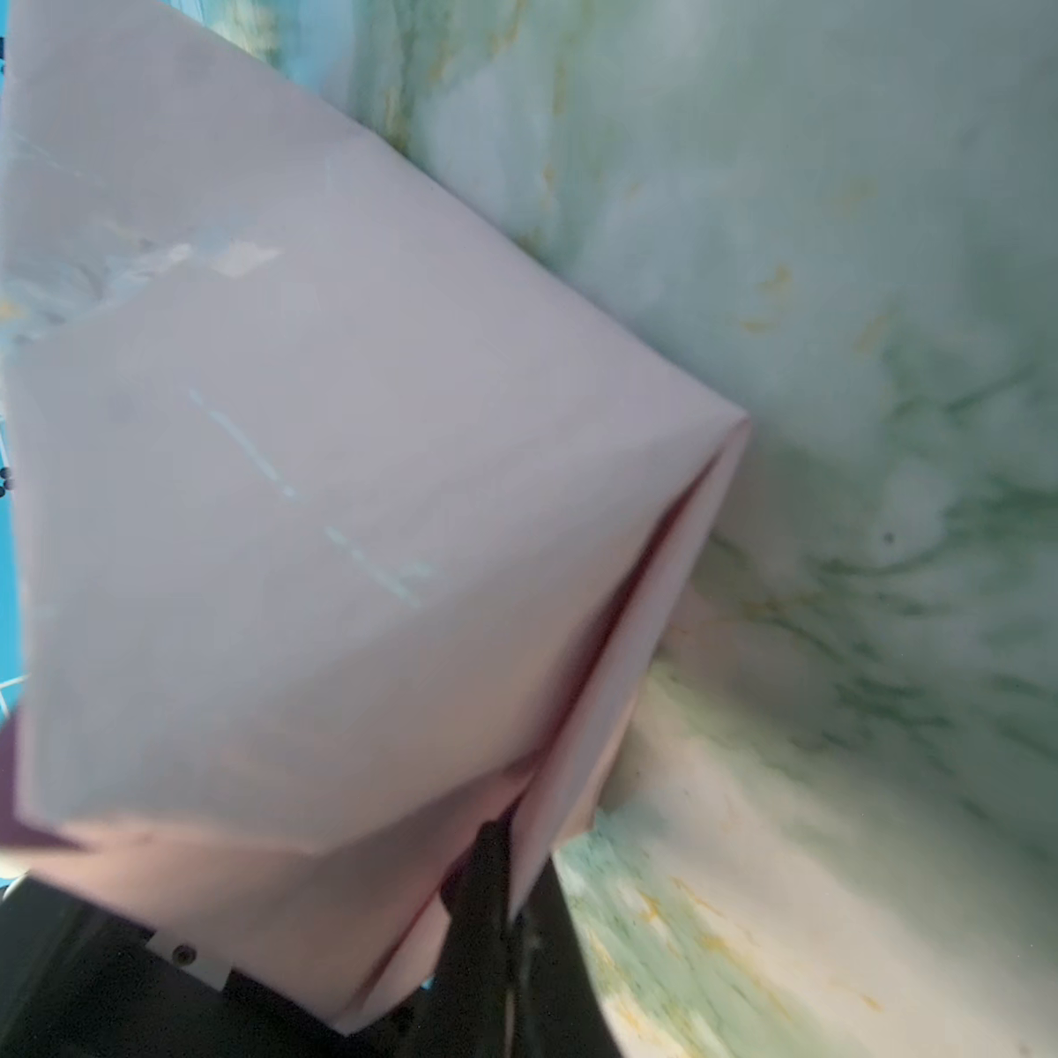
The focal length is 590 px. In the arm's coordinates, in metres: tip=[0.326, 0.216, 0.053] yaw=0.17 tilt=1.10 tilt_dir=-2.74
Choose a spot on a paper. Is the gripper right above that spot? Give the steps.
Paper: pixel (293, 284)
Going straight down, the gripper lands at: (695, 735)
Gap right in the image ≈ -0.053 m
Gap up in the image ≈ 0.069 m
Image right, in the arm's axes = (cos(yaw), sin(yaw)) = (cos(0.17), sin(0.17)) = (0.986, 0.169)
Image up, in the arm's axes = (-sin(yaw), cos(yaw)) = (-0.169, 0.986)
Move = gap right × image right + gap up × image up = -0.053 × (0.986, 0.169) + 0.069 × (-0.169, 0.986) = (-0.064, 0.059) m
Target = tip + move = (0.326, 0.216) + (-0.064, 0.059) = (0.262, 0.275) m
Distance to move = √((-0.064)² + 0.059²) = 0.087 m
Lined up (within 0.02 m)? 0.087 ≥ 0.02, so no
